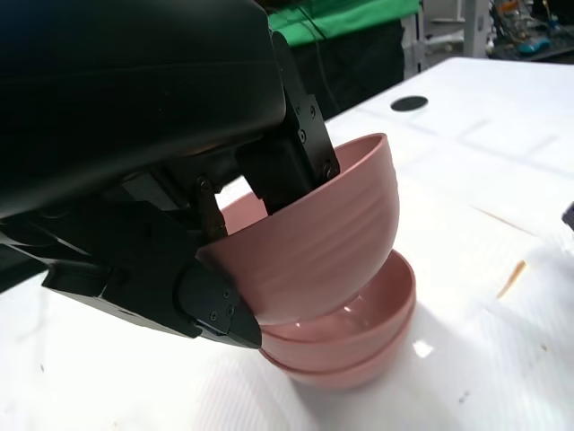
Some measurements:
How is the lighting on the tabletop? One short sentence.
The tabletop is very brightly lit and looks washed out.
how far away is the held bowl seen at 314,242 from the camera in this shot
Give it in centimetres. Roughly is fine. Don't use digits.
twelve centimetres
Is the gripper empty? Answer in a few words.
No, it holds a bowl.
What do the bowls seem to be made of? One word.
Plastic
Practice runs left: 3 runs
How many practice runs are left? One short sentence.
There are 3 practice runs left.
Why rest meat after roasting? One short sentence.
Resting helps the meat keep its juices when it is cut.
